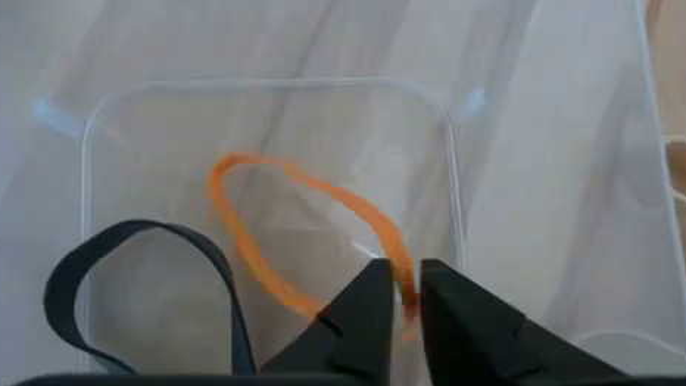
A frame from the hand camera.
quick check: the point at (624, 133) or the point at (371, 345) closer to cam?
the point at (371, 345)
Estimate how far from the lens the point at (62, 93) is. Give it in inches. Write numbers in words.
six inches
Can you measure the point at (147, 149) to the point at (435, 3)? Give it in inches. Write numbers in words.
four inches
